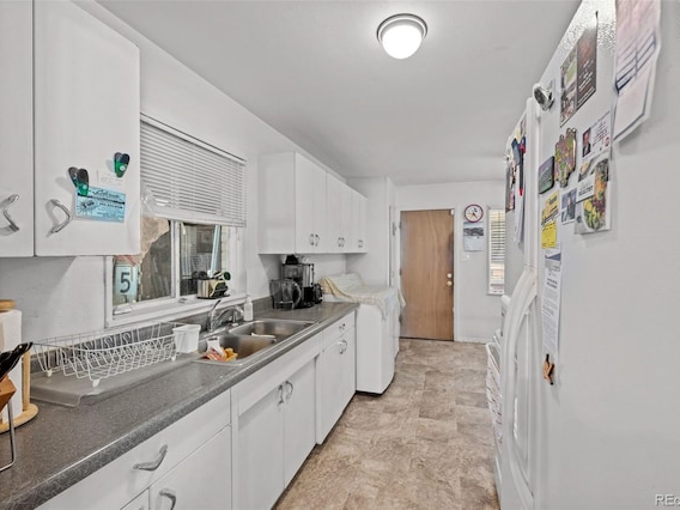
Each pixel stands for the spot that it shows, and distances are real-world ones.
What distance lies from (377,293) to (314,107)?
1869 mm

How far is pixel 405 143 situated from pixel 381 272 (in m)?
1.86

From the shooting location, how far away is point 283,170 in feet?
8.45

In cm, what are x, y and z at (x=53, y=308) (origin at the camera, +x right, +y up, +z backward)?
(-109, -20, -132)

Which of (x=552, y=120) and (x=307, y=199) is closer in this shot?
(x=552, y=120)

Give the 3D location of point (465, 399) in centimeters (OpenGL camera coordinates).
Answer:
(118, -136, -316)

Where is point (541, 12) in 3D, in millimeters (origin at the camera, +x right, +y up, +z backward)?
(870, 1043, -1433)

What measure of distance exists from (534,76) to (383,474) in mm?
2578

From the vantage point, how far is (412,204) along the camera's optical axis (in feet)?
17.3

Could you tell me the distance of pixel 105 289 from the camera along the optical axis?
4.92ft

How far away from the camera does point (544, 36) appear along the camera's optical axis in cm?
159

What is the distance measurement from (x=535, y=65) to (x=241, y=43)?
5.17 feet

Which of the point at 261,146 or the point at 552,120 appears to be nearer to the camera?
the point at 552,120

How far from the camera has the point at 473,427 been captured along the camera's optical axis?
8.65 ft

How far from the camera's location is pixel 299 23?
153cm

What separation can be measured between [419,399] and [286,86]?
2.86m

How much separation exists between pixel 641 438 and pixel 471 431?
8.19 feet

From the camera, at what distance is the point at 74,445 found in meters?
0.87

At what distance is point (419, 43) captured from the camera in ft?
5.21

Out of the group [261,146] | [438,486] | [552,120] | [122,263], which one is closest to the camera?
[552,120]

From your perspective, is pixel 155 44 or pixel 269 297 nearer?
pixel 155 44

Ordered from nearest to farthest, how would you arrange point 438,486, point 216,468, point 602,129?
1. point 602,129
2. point 216,468
3. point 438,486

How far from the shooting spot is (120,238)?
1.21 m
